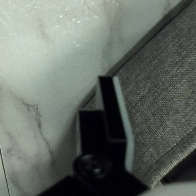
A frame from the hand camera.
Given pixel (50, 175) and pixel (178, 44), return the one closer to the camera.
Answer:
The nearer one is pixel (178, 44).
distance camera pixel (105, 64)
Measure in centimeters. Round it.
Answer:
About 41 cm from the camera.
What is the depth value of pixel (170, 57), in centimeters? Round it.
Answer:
It's 38 cm away.
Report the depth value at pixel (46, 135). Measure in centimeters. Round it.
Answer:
42 cm.
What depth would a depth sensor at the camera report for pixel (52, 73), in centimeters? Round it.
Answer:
About 38 cm.
